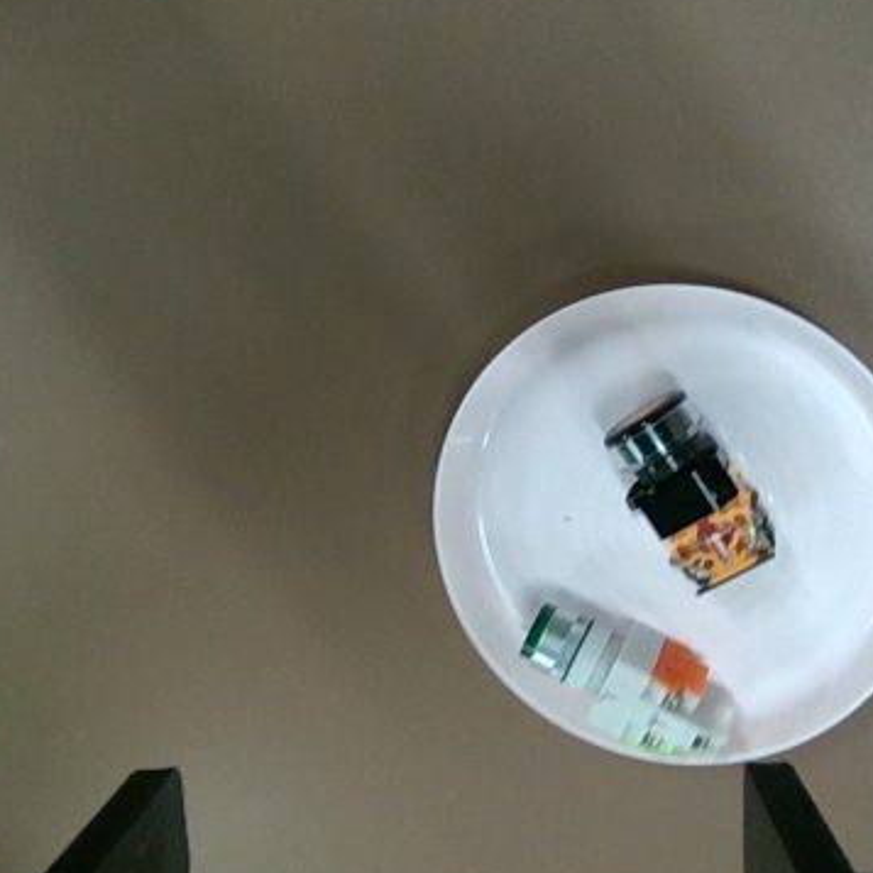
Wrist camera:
the white plate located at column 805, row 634 distance from fingertips (cm)	22.4
